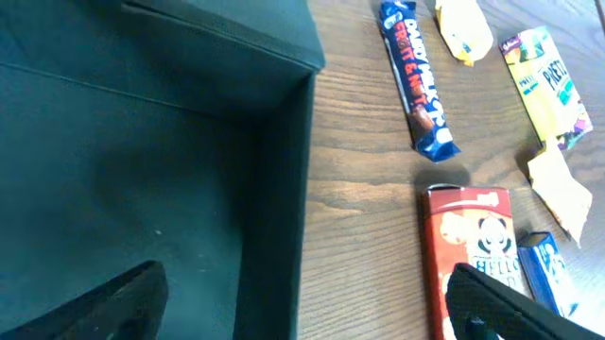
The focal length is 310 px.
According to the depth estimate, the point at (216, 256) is 18 centimeters from the camera.
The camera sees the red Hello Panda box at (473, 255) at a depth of 22 centimeters.
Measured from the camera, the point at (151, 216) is 16 centimeters away.
